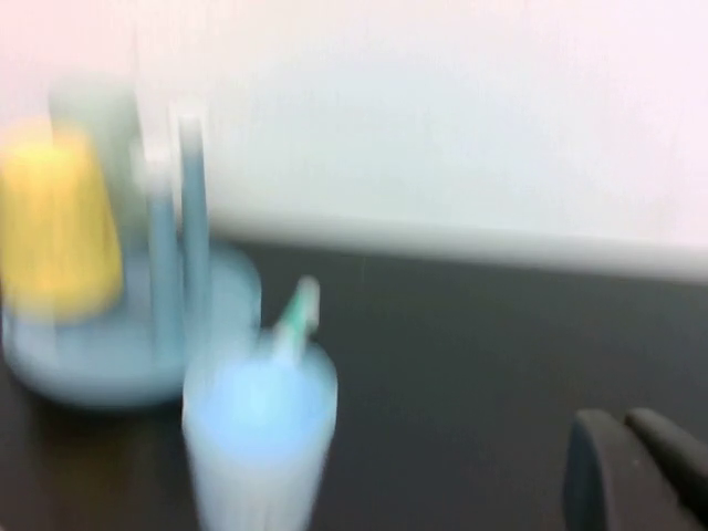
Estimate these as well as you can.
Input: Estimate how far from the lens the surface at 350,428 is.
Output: Around 43.2 centimeters.
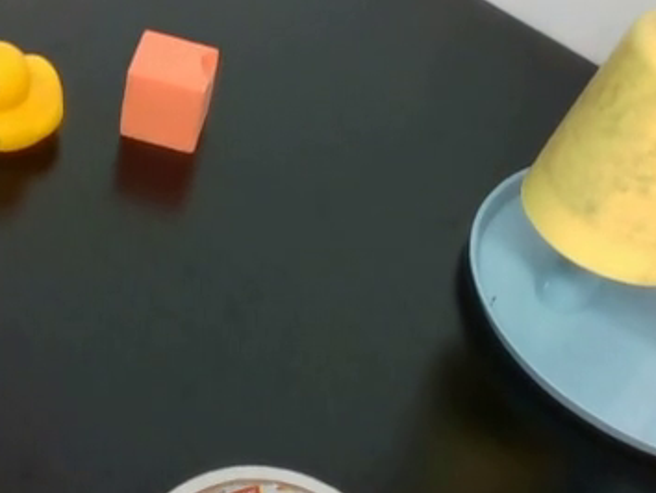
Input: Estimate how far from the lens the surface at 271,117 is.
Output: Around 52.0 centimeters.
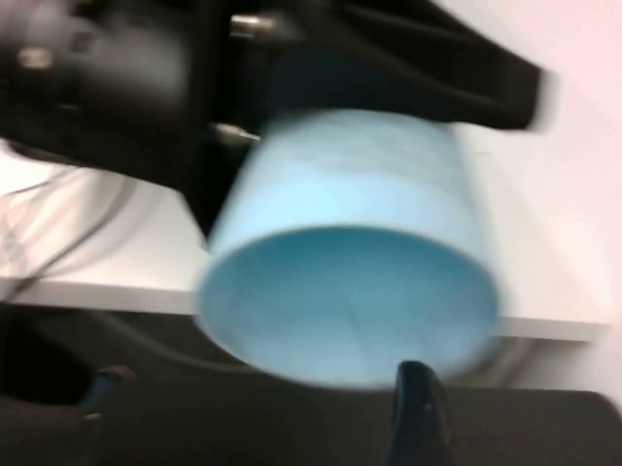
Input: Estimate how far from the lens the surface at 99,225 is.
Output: Around 69.3 centimeters.
